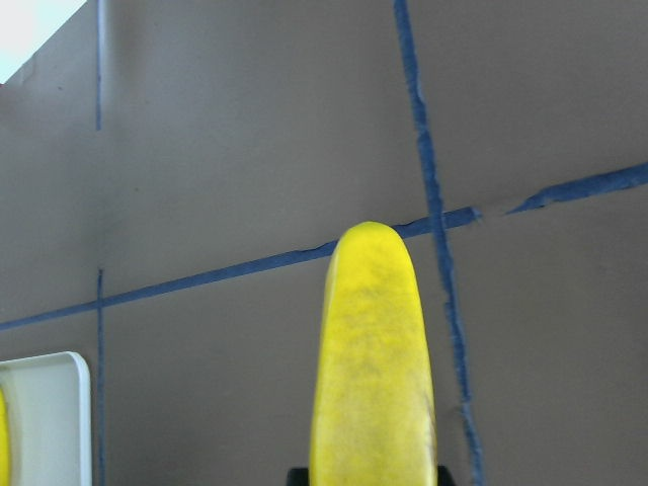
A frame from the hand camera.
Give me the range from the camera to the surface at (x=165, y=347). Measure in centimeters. Around 43.8 cm.
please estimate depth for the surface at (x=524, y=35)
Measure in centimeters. Around 26.6 cm.
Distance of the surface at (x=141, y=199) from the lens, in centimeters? Around 48.9 cm.
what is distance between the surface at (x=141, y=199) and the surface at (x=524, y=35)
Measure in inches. Around 15.2 in.
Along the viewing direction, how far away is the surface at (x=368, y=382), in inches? Around 5.3 in.
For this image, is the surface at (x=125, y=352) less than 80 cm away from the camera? Yes.
